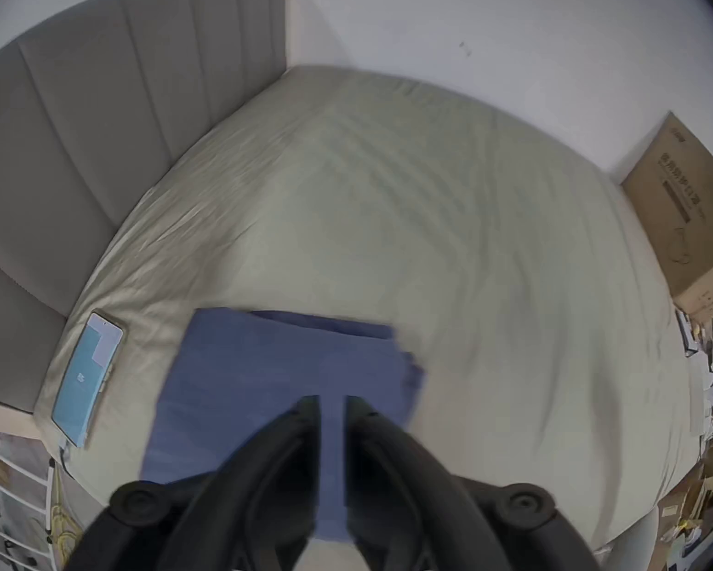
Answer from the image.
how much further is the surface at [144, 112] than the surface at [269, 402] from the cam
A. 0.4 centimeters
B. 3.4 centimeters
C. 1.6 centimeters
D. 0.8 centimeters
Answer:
B. 3.4 centimeters
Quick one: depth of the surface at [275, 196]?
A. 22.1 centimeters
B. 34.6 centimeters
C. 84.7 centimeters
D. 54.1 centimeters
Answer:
B. 34.6 centimeters
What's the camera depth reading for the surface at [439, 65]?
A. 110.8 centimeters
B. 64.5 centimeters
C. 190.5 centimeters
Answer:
B. 64.5 centimeters
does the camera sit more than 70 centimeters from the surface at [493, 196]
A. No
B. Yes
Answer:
A. No
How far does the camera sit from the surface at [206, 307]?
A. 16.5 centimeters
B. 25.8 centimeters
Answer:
B. 25.8 centimeters
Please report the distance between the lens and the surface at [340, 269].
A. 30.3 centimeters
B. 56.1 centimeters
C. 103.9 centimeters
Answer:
A. 30.3 centimeters
